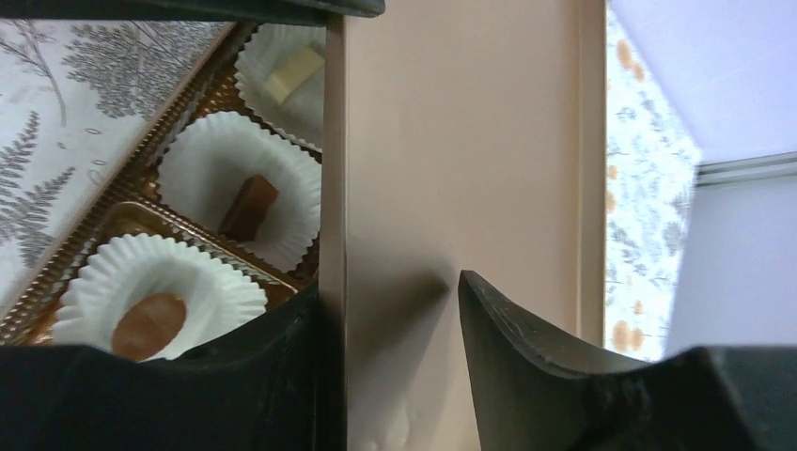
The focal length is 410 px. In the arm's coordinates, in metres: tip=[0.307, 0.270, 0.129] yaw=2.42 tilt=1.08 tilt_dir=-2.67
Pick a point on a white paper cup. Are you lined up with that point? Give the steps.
White paper cup: pixel (145, 265)
Spot straight below the gripper: (400, 280)
Error right in the picture ≈ -0.077 m
Error up in the picture ≈ 0.006 m
Picture right, in the arm's axes = (cos(yaw), sin(yaw)) = (cos(2.42), sin(2.42)) = (-0.751, 0.661)
Picture up, in the arm's axes = (-sin(yaw), cos(yaw)) = (-0.661, -0.751)
Move = error right * picture right + error up * picture up = -0.077 * (-0.751, 0.661) + 0.006 * (-0.661, -0.751) = (0.054, -0.055) m
Target = tip + move = (0.307, 0.270) + (0.054, -0.055) = (0.361, 0.215) m
Distance to move = sqrt(0.054^2 + (-0.055)^2) = 0.077 m
Lined up (within 0.02 m)? 0.077 >= 0.02, so no
